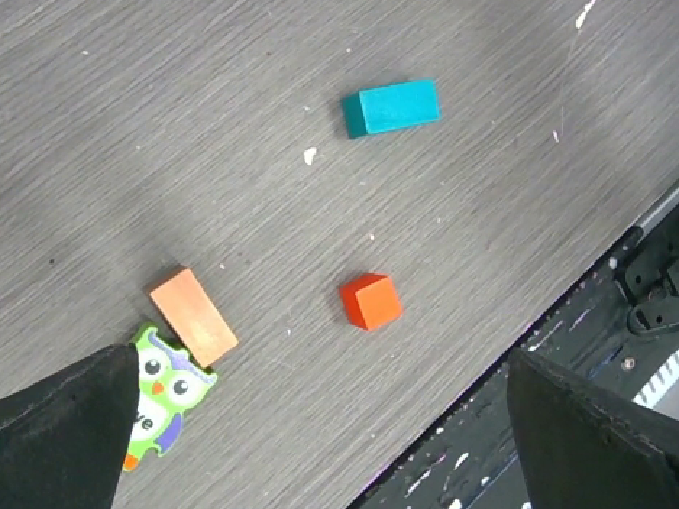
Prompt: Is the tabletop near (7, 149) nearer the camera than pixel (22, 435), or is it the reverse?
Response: Pixel (22, 435)

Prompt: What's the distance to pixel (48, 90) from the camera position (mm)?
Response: About 315 mm

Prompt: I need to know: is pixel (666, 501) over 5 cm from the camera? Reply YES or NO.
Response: YES

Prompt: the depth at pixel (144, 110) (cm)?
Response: About 33.4 cm

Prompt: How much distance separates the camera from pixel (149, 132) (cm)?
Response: About 33.5 cm

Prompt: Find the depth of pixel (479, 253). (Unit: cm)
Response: About 42.5 cm

